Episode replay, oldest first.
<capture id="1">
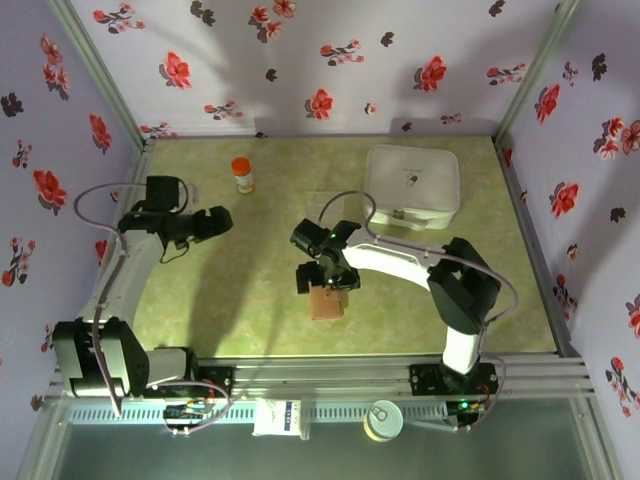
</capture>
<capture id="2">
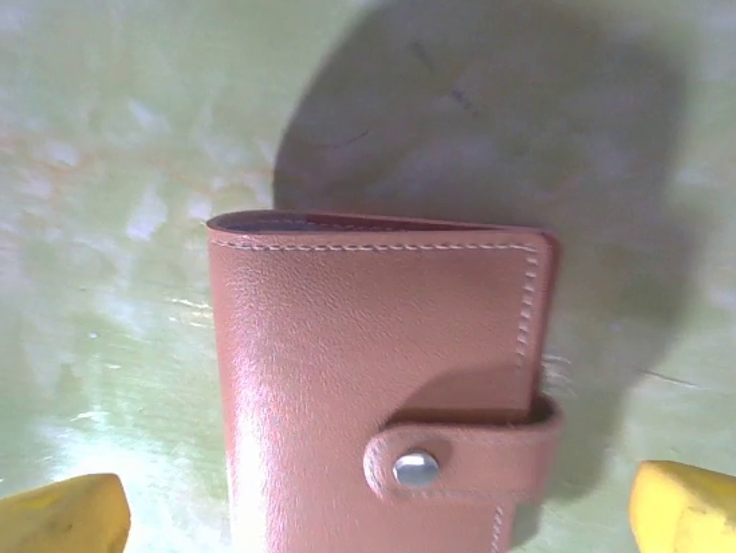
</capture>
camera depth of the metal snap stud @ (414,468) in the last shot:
11.6 cm.
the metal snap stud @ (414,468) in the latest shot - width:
1.0 cm.
